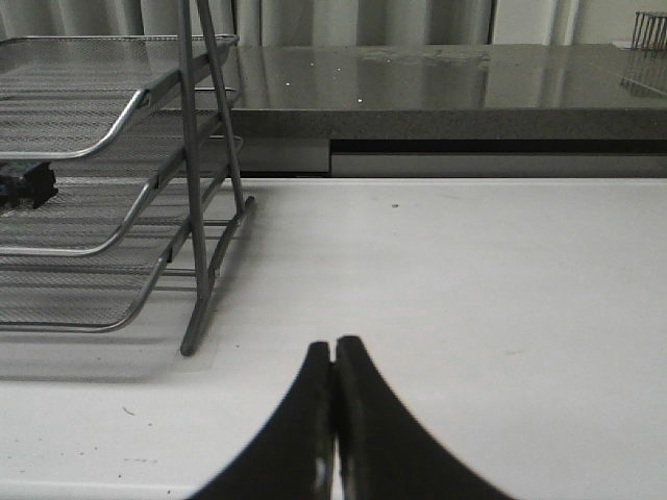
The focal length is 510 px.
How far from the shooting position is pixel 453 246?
0.53 meters

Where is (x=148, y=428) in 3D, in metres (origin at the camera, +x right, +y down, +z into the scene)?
(-0.115, 0.120, 0.327)

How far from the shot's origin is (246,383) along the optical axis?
0.36 m

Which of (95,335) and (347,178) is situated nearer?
(95,335)

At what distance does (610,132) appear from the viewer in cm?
64.2

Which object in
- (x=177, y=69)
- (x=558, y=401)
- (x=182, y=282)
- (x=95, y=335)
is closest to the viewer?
(x=558, y=401)

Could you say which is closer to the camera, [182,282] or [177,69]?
[177,69]

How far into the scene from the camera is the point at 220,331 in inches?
16.17

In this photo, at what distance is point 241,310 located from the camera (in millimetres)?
435

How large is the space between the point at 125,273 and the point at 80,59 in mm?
285

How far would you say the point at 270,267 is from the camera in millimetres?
498

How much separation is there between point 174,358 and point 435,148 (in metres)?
0.44

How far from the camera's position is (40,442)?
0.32m

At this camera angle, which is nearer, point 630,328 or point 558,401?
point 558,401

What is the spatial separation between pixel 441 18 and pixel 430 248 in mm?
751

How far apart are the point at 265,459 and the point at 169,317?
1.251 feet

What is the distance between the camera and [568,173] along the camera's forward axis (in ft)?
2.24

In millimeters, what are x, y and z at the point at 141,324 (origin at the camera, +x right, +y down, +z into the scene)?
(-154, 70, 420)

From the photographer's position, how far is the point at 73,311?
1.388 ft

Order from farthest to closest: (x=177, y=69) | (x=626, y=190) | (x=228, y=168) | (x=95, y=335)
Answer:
1. (x=626, y=190)
2. (x=228, y=168)
3. (x=95, y=335)
4. (x=177, y=69)

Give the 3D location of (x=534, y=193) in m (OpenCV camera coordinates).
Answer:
(0.254, -0.056, 0.643)

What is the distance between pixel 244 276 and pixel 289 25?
821 mm

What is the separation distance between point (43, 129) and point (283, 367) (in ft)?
0.76
